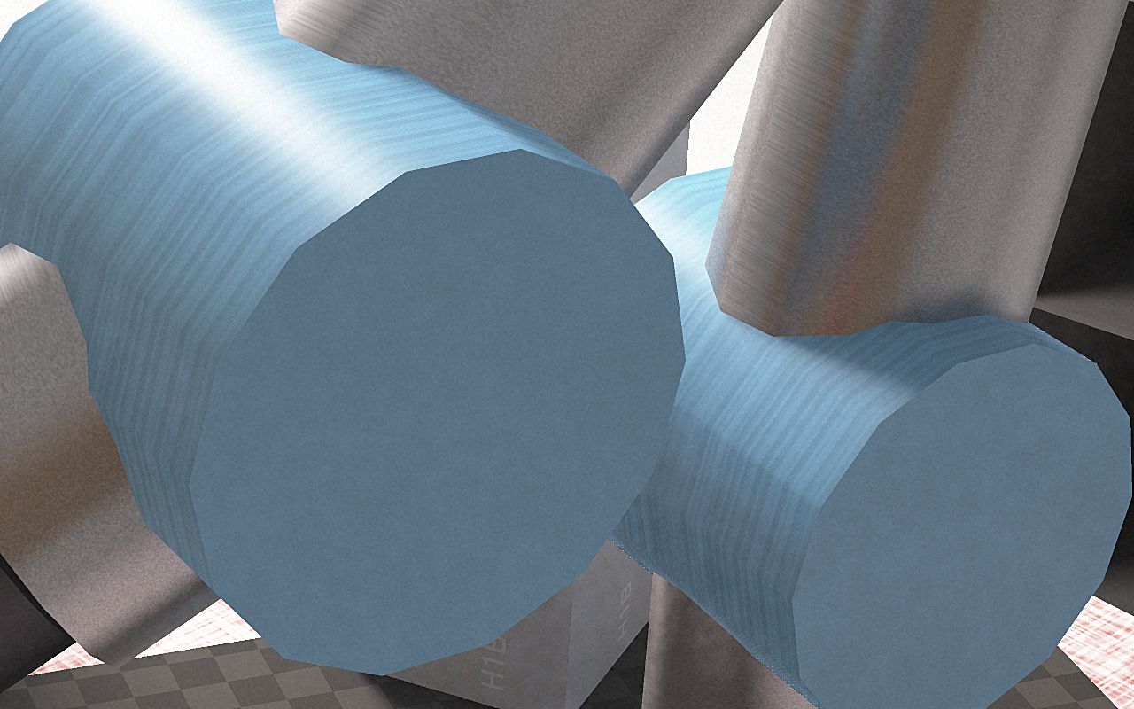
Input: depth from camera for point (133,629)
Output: 59.9 centimetres
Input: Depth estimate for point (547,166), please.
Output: 56.4 centimetres
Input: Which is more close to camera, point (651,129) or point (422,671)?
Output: point (651,129)
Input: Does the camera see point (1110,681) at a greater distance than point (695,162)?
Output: nope
